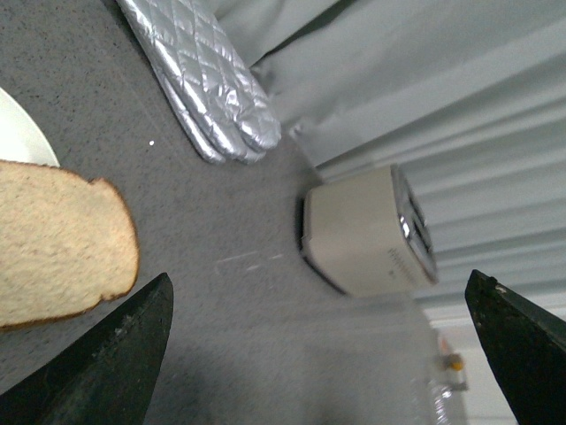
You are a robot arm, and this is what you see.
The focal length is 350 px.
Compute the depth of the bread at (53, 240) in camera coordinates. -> 22.8cm.
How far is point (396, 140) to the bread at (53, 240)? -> 61.7cm.
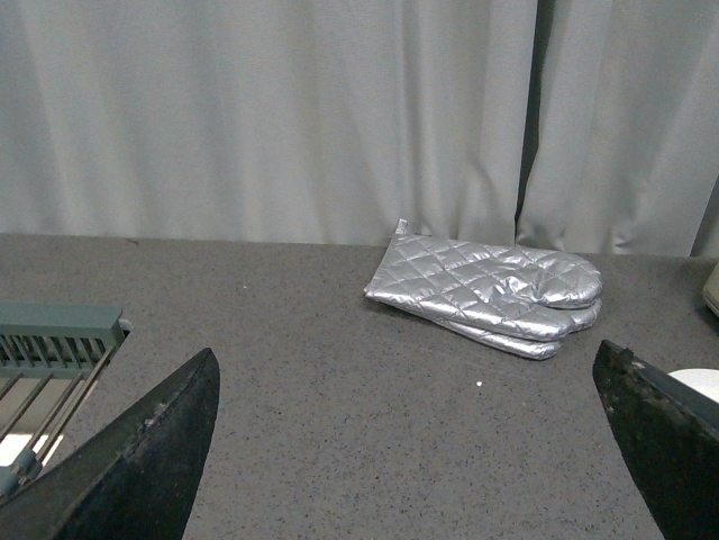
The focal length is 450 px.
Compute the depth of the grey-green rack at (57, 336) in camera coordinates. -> 49.6cm.
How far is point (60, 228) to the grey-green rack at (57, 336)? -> 24.3cm.
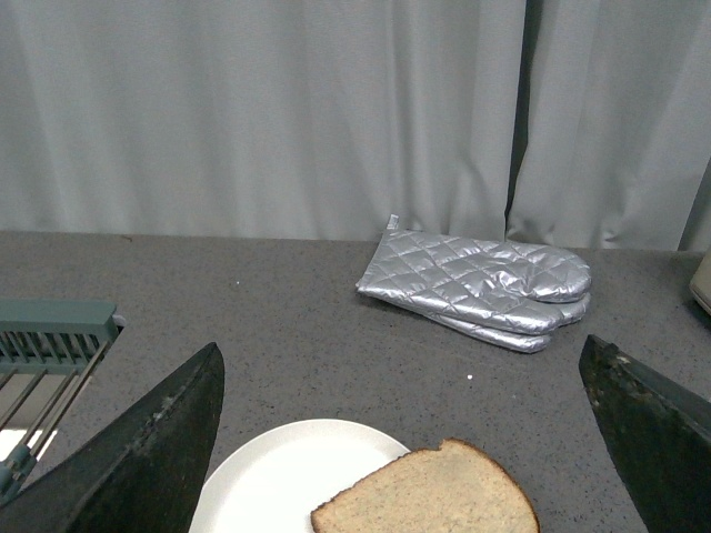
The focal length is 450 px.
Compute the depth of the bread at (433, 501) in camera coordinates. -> 30.8cm.
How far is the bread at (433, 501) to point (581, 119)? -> 49.6cm.
